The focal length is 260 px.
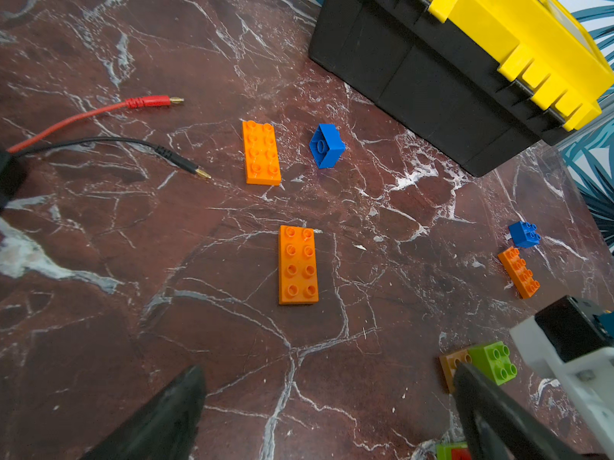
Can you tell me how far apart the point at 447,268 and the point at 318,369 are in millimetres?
199

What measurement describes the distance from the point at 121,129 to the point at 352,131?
0.24m

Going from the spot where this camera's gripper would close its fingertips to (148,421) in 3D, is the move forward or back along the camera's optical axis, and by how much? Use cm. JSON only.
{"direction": "back", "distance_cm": 2.4}

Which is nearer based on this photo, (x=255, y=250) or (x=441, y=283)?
(x=255, y=250)

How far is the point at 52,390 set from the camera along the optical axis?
15.3 centimetres

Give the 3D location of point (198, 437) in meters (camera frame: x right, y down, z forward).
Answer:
(-0.066, 0.120, 0.165)

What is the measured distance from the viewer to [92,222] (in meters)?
0.19

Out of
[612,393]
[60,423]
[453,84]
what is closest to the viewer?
[612,393]

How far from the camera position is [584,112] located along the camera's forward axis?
10.69 inches

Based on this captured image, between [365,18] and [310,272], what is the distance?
0.944 feet

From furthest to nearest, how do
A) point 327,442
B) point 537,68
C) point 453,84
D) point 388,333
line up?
point 453,84 → point 537,68 → point 388,333 → point 327,442

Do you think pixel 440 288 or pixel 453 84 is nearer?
pixel 440 288

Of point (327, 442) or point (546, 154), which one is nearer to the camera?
point (327, 442)

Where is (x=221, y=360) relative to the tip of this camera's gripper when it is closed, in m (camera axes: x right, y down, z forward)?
(-0.067, 0.035, 0.090)

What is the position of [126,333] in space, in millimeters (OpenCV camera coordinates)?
(-114, 61, 174)

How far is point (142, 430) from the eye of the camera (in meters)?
0.07

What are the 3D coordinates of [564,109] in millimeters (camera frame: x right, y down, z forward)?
(300, -131, 274)

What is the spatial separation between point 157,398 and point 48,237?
0.16 m

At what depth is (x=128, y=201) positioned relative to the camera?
0.20 m

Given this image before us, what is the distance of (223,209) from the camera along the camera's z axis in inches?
9.04

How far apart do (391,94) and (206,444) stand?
40.4 cm

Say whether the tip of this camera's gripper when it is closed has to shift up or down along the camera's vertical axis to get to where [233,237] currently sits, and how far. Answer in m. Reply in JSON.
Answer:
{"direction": "up", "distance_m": 0.045}

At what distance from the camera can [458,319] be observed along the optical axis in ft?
0.91

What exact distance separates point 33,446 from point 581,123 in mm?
540

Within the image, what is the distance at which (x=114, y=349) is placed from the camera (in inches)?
6.63

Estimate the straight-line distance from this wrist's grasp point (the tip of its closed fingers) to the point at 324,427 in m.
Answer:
0.13

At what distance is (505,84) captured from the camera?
283 millimetres
